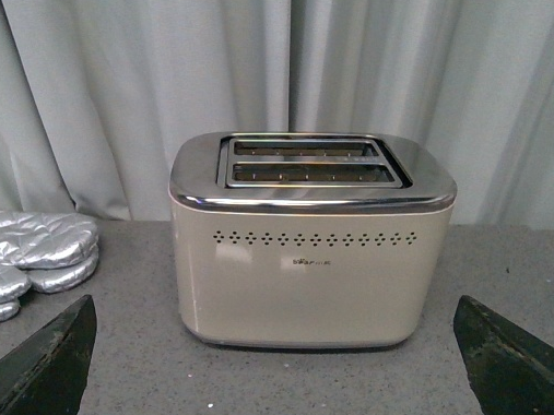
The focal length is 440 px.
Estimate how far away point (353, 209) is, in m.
0.340
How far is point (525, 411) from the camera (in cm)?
7.9
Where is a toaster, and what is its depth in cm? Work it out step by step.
Pixel: (309, 234)
Edge pixels: (174, 239), (442, 242)
Size in pixels = √((442 - 174)² + (242 - 239)²) = 268 px
Actual size ≈ 23.0 cm
Distance = focal length × actual size / size in pixels = 440 × 23.0 / 268 = 37.8 cm
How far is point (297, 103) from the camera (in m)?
0.576
